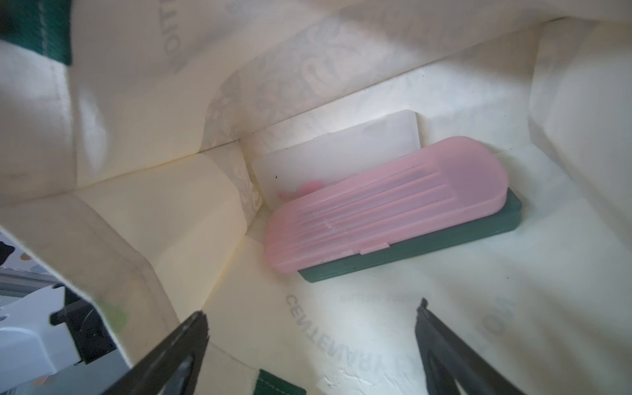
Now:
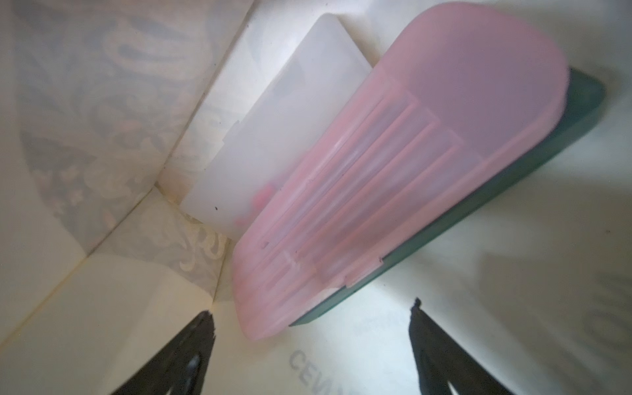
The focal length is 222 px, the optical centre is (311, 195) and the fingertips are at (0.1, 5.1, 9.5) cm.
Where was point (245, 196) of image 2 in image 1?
[299, 180]
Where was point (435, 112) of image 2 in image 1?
[448, 180]
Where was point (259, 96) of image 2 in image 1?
[347, 127]
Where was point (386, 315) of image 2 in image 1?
[368, 294]
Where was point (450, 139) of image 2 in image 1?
[451, 194]
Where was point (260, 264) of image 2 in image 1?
[299, 222]
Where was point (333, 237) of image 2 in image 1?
[365, 221]
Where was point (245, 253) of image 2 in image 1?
[288, 213]
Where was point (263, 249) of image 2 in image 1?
[306, 214]
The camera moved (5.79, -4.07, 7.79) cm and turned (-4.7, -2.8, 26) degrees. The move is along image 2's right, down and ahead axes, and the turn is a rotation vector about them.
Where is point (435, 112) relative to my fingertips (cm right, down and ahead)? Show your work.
Match in image 1: (448, 180)
Lens distortion: small
Corrected for the turn = (448, 180) rotated by (4.7, 2.8, -26) degrees = (440, 97)
Parallax in y = 97 - 112 = -15 px
Pixels from centre = 97 - 195 = -98 px
Depth = (focal length * move down - pixels from centre * move ahead) / parallax = (222 * (-4.07) - (-98) * 7.79) / (-15) = (-903.54 - (-763.42)) / (-15) = -140.12 / (-15) = 9.3 cm
Right of the camera ~ 5.2 cm
Down from the camera ~ -3.3 cm
Offset = (right, down, depth) - fingertips = (5.2, -3.3, 9.3) - (0.1, 5.1, 9.5) = (5.1, -8.4, -0.2) cm
Would closing now pinch that exact spot? no
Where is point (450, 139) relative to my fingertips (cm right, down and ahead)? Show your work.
Match in image 1: (451, 194)
Lens distortion: small, but non-square pixels can throw off triangulation
Depth ~ 9.2 cm
Right of the camera = (x - centre x) * depth / focal length = (450 - 311) * 9.2 / 222 = 5.8 cm
Down from the camera = (y - centre y) * depth / focal length = (139 - 195) * 9.2 / 222 = -2.3 cm
Offset = (right, down, depth) - fingertips = (5.8, -2.3, 9.2) - (0.1, 5.1, 9.5) = (5.7, -7.4, -0.3) cm
Would closing now pinch that exact spot? no
